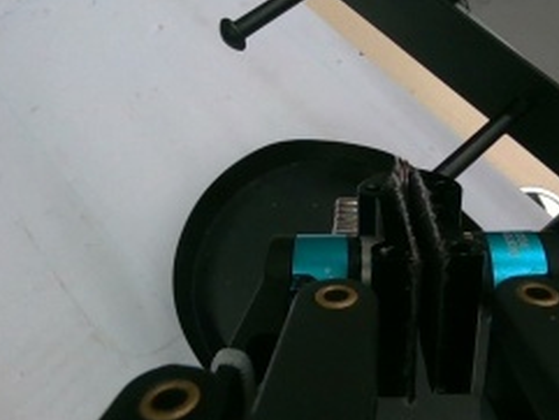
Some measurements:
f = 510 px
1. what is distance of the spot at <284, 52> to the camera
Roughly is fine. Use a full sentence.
Relative to the camera, the spot at <284, 52> sits at a depth of 35 cm.
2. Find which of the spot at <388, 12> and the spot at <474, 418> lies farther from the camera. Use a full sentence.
In terms of distance to the camera, between the spot at <388, 12> and the spot at <474, 418> the larger belongs to the spot at <474, 418>.
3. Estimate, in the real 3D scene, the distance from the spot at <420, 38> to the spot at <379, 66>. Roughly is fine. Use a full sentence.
Measured point to point, the spot at <420, 38> and the spot at <379, 66> are 22 cm apart.
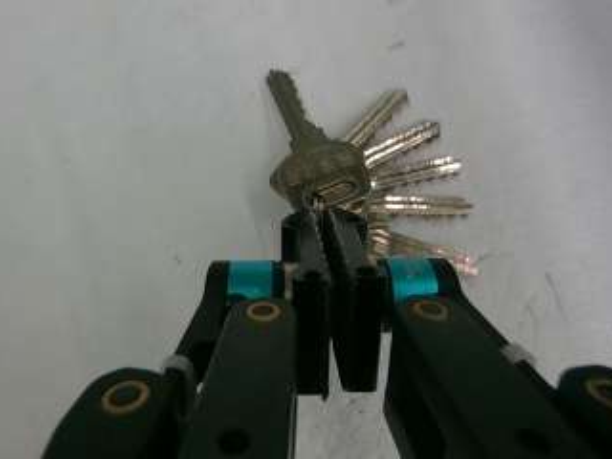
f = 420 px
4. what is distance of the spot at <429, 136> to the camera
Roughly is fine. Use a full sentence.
Relative to the camera, the spot at <429, 136> sits at a depth of 13 cm.
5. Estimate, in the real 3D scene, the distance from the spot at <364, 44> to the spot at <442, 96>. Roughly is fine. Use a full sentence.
Measured point to point, the spot at <364, 44> and the spot at <442, 96> are 3 cm apart.
